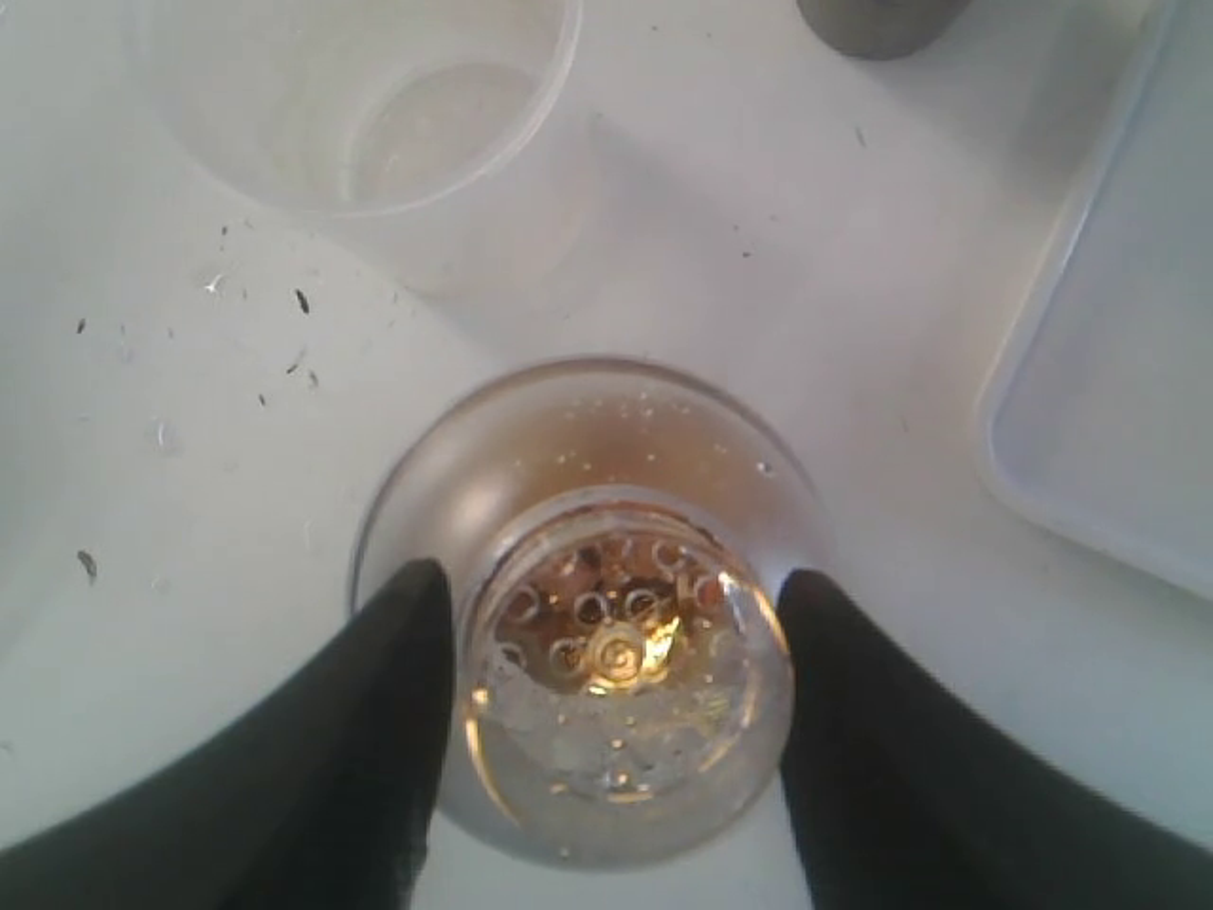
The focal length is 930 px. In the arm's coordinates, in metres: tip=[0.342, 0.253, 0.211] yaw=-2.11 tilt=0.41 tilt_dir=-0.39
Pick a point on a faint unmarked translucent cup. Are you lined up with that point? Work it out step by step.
Faint unmarked translucent cup: at (370, 114)
Going straight down, the gripper lands at: (633, 543)
Gap right in the picture ≈ -0.095 m
Gap up in the picture ≈ 0.147 m
Picture right, in the arm's axes = (cos(yaw), sin(yaw)) = (cos(-2.11), sin(-2.11)) = (-0.513, -0.858)
Picture up, in the arm's axes = (-sin(yaw), cos(yaw)) = (0.858, -0.513)
Move = gap right × picture right + gap up × picture up = -0.095 × (-0.513, -0.858) + 0.147 × (0.858, -0.513) = (0.175, 0.006) m
Goal = tip + move = (0.342, 0.253) + (0.175, 0.006) = (0.517, 0.259) m
Length of the move = √(0.175² + 0.006²) = 0.175 m
Lined up (within 0.02 m)? 0.175 ≥ 0.02, so no
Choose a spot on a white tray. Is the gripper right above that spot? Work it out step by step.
White tray: at (1119, 363)
Going straight down, the gripper lands at: (633, 543)
Gap right in the picture ≈ 0.158 m
Gap up in the picture ≈ 0.064 m
Picture right, in the arm's axes = (cos(yaw), sin(yaw)) = (cos(-2.11), sin(-2.11)) = (-0.513, -0.858)
Picture up, in the arm's axes = (-sin(yaw), cos(yaw)) = (0.858, -0.513)
Move = gap right × picture right + gap up × picture up = 0.158 × (-0.513, -0.858) + 0.064 × (0.858, -0.513) = (-0.026, -0.168) m
Goal = tip + move = (0.342, 0.253) + (-0.026, -0.168) = (0.316, 0.085) m
Length of the move = √((-0.026)² + (-0.168)²) = 0.170 m
Lined up (within 0.02 m)? 0.170 ≥ 0.02, so no
